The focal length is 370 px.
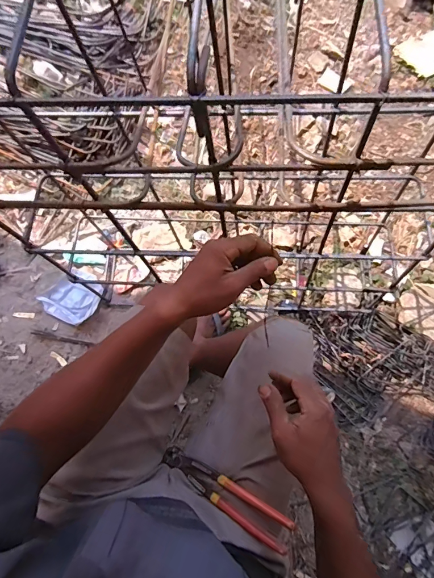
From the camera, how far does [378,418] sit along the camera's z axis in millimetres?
986

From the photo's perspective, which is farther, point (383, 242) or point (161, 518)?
point (383, 242)

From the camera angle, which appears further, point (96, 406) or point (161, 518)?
point (161, 518)

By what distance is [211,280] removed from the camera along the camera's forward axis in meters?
0.424

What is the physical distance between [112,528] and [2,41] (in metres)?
1.651

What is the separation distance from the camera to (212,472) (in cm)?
56.2

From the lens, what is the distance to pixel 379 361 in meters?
1.007

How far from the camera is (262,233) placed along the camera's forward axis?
1.180 meters

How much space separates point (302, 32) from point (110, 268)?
1153 millimetres

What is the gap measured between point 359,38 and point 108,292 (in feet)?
4.289

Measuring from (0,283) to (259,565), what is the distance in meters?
0.988

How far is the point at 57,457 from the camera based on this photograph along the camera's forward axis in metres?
0.412

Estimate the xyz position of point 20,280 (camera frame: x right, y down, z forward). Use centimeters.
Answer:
(-58.8, -2.5, 111.1)

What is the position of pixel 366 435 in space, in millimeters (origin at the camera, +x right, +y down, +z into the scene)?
(385, 378, 960)

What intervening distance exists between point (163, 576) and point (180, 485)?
189mm

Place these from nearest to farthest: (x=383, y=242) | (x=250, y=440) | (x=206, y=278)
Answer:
(x=206, y=278)
(x=250, y=440)
(x=383, y=242)

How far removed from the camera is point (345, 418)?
97.9 cm

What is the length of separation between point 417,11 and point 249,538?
1830mm

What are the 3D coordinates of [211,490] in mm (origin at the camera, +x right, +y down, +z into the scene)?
(-9, 300, 552)

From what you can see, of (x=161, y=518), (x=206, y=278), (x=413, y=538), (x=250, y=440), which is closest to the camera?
(x=206, y=278)

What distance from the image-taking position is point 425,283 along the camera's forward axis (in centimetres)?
110.4

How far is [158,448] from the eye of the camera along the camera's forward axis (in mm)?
579

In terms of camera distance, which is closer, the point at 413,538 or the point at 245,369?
the point at 245,369
